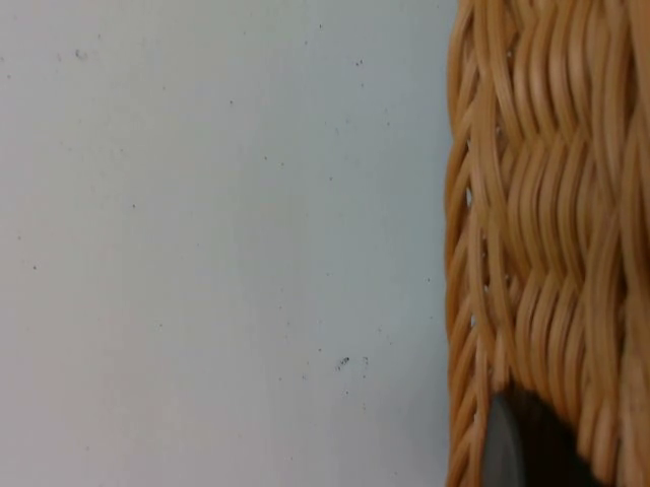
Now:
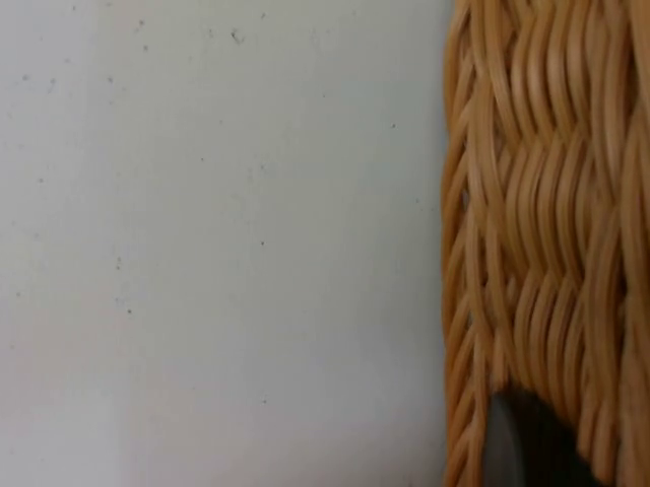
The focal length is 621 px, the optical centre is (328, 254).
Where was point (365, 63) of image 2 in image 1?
[196, 56]
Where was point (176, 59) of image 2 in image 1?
[38, 80]
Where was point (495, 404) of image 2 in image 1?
on the gripper
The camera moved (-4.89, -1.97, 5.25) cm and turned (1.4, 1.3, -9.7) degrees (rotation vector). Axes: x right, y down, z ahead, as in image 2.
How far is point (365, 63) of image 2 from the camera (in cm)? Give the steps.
In image 1: (196, 56)
Lens distortion: small
Without the rotation = (196, 56) rotated by (-1.4, -1.3, 9.7) degrees = (216, 51)
Shift in x = 216 - 365 = -149 px
Pixels from centre = 216 - 328 = -112 px
Depth = (focal length × move right - pixels from centre × move ahead) / shift = (621 × (-4.89) - (-112) × 5.25) / (-149) = (-3036.69 - (-588)) / (-149) = -2448.69 / (-149) = 16.4 cm
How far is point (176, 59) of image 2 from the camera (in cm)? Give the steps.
In image 1: (38, 80)
Lens distortion: small
Without the rotation = (38, 80) rotated by (-1.4, -1.3, 9.7) degrees = (55, 47)
Shift in x = 55 - 176 = -121 px
Pixels from centre = 55 - 328 = -273 px
Depth = (focal length × move right - pixels from centre × move ahead) / shift = (621 × (-4.89) - (-273) × 5.25) / (-121) = (-3036.69 - (-1433.25)) / (-121) = -1603.44 / (-121) = 13.3 cm
